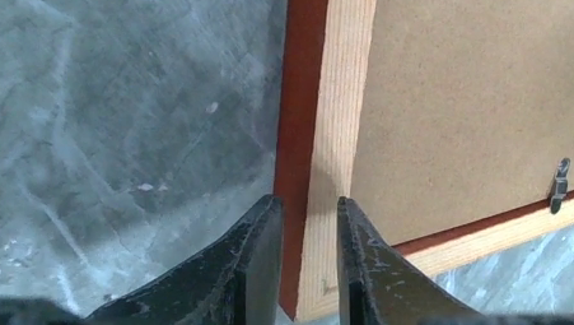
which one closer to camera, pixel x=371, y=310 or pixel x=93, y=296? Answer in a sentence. In the depth comparison of pixel x=371, y=310 and pixel x=93, y=296, the closer one is pixel x=371, y=310.
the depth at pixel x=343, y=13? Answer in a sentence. The distance from the camera to pixel x=343, y=13 comes out to 12.9cm.
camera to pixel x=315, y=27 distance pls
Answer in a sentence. Measured from the camera, pixel x=315, y=27 is 13.3cm away.
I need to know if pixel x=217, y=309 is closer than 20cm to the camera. yes
